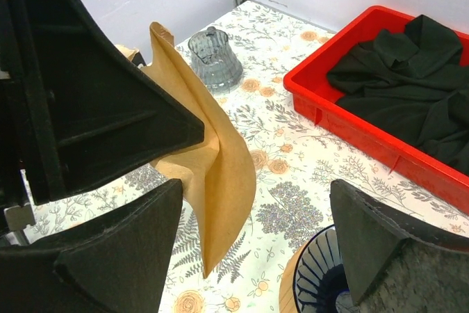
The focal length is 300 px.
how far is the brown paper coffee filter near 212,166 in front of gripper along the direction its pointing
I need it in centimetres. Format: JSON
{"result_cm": 1.3}
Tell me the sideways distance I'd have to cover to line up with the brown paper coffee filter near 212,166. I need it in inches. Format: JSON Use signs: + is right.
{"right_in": -0.9}
